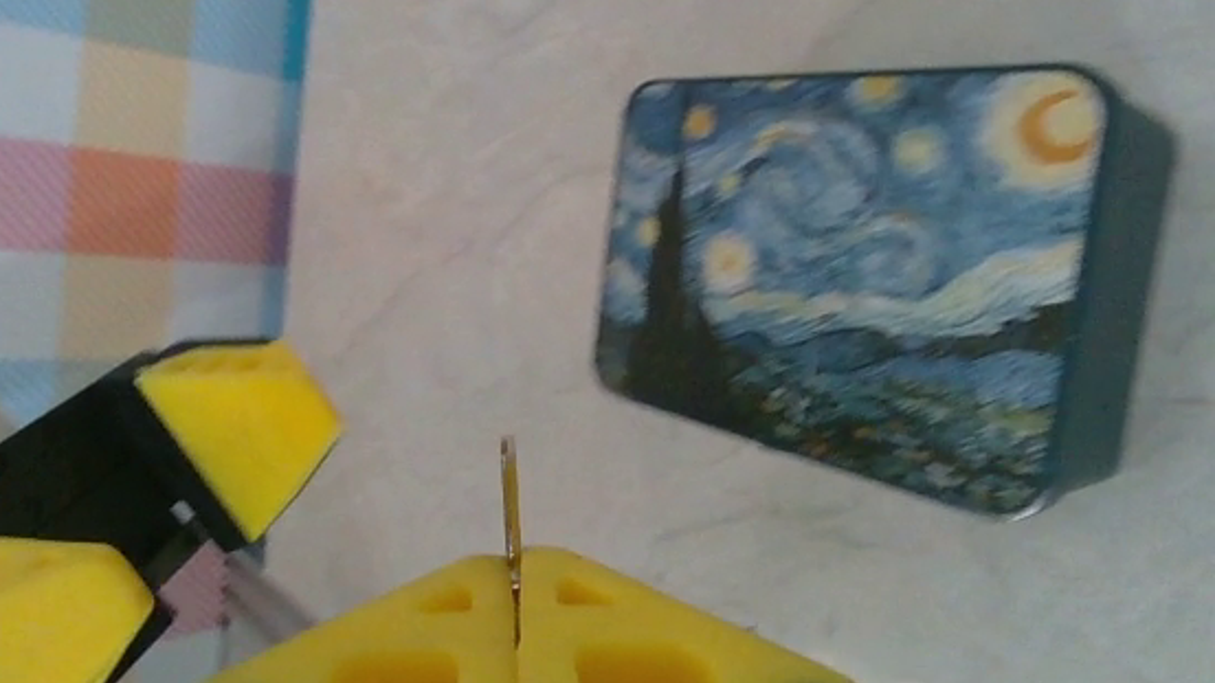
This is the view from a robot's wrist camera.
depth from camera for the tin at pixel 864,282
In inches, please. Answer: 10.8
